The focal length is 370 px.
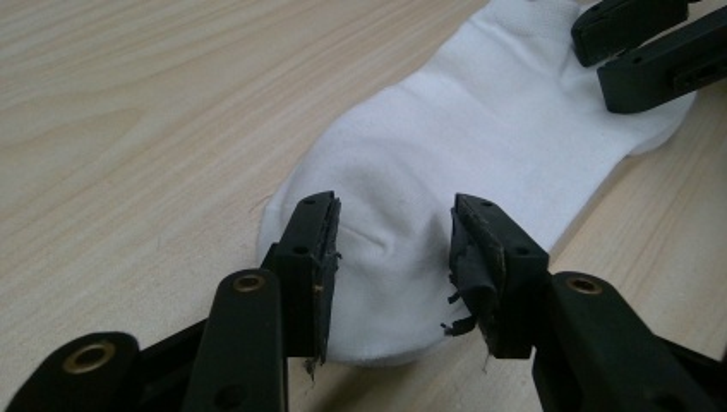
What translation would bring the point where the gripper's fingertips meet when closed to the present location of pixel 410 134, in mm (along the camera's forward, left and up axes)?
(12, -6, 31)

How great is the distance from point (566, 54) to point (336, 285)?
5.71 inches

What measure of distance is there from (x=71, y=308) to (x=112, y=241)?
0.068 feet

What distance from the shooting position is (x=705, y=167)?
151 mm

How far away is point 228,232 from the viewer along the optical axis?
0.381 feet

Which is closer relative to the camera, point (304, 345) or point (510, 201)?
point (304, 345)

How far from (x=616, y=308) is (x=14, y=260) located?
0.486ft

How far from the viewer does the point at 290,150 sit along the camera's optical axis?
0.13 metres

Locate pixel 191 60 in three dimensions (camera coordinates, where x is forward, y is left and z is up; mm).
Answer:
(151, 70, 59)

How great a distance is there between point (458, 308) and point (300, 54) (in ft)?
0.40

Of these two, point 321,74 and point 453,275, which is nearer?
point 453,275

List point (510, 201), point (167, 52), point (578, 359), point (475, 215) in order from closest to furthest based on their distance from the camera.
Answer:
point (578, 359) < point (475, 215) < point (510, 201) < point (167, 52)

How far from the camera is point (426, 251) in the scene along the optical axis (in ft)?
0.32

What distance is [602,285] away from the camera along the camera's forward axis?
0.215 ft

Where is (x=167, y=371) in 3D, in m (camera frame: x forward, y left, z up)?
(0.063, 0.034, -0.028)

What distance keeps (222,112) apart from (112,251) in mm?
61

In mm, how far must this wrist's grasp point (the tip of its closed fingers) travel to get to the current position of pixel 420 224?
16

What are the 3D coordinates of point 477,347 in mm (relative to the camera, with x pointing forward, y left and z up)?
(104, -32, -40)

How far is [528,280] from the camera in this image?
0.07m

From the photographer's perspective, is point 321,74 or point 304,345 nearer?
point 304,345

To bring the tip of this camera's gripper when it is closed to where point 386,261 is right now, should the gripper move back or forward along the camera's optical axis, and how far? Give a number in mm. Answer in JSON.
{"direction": "back", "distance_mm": 18}

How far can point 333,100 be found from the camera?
0.15 metres

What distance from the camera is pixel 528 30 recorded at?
0.529 feet

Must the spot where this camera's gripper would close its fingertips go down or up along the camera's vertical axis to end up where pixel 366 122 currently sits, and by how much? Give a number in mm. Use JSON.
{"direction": "up", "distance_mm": 35}

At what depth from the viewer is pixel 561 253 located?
12.0 cm

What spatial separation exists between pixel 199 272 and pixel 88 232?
3.7 centimetres

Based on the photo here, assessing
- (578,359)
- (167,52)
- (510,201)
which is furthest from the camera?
(167,52)
